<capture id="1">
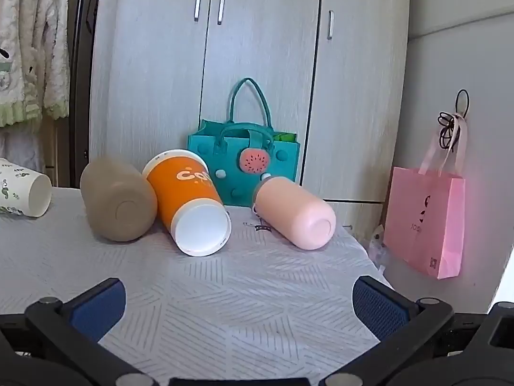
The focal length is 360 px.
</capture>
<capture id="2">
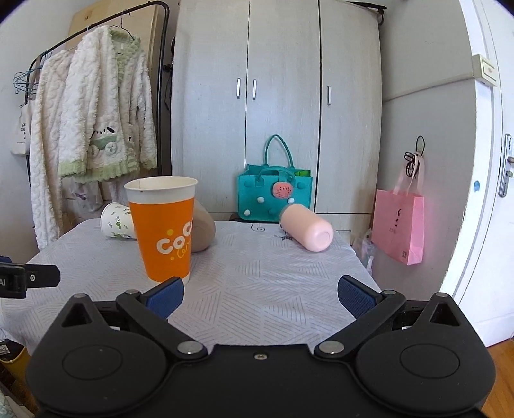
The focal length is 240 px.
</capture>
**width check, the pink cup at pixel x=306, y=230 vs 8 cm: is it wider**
no

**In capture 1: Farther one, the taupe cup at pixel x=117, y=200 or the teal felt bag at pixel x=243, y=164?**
the teal felt bag

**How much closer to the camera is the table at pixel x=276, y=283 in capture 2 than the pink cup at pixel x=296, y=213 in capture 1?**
6.8 cm

